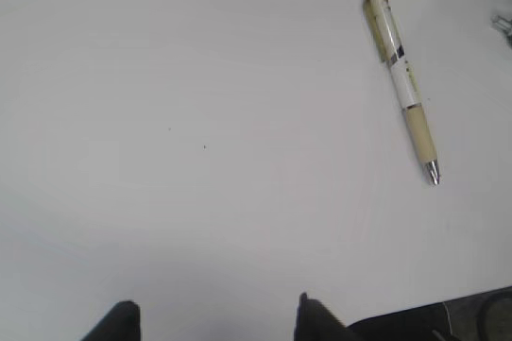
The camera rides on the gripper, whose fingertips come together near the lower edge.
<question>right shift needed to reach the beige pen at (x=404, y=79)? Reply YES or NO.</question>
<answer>YES</answer>
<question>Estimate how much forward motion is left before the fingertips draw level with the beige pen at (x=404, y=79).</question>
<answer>8.7 in</answer>
